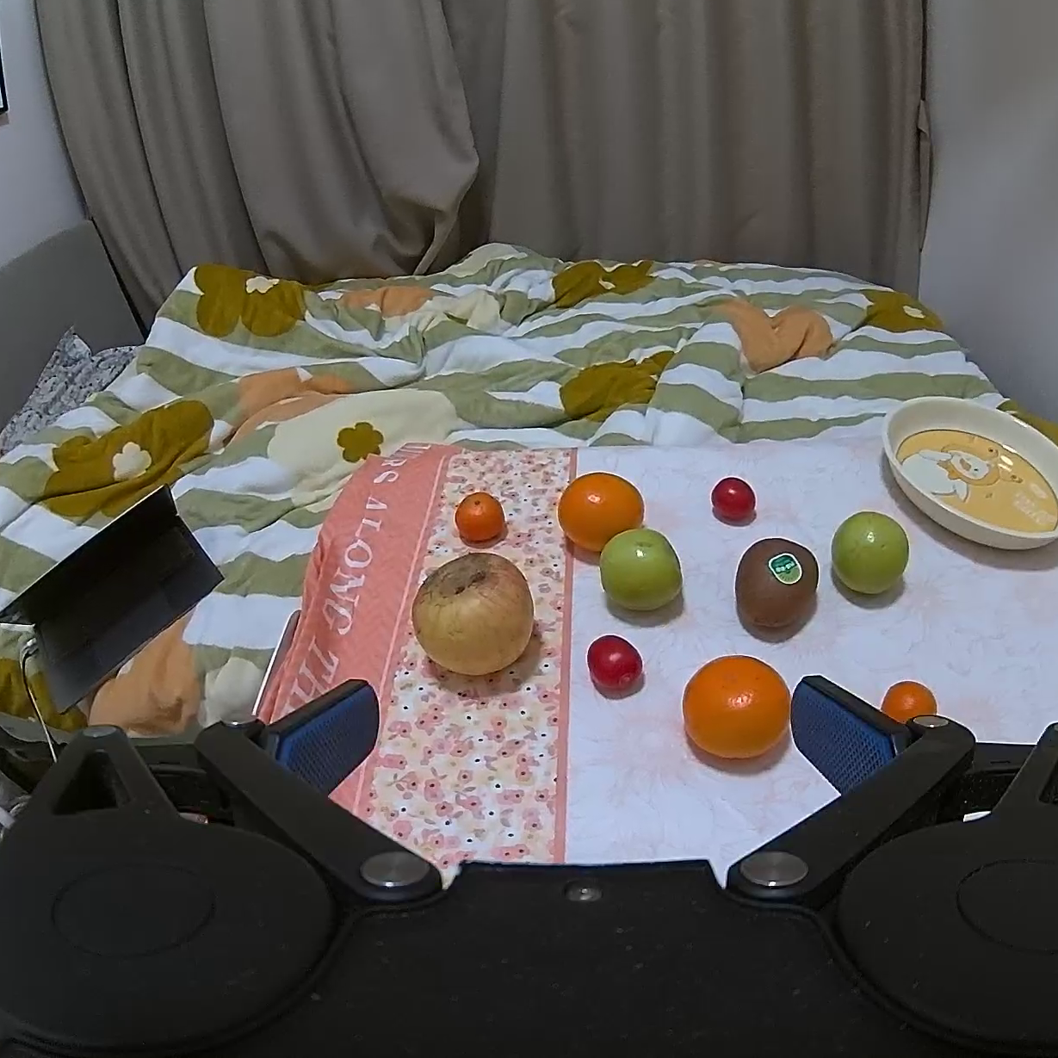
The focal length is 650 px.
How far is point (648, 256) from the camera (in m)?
1.537
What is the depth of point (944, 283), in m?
1.276
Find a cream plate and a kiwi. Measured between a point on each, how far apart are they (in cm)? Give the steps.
Cream plate: at (995, 480), depth ≈ 49.1 cm
Kiwi: at (775, 578), depth ≈ 37.9 cm
Offset across the image ≈ 26.3 cm
Depth offset = 49.1 − 37.9 = 11.2 cm
Total distance = √(offset across the image² + depth offset²) = √(26.3² + 11.2²) = 28.6 cm
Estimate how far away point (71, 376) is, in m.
1.027
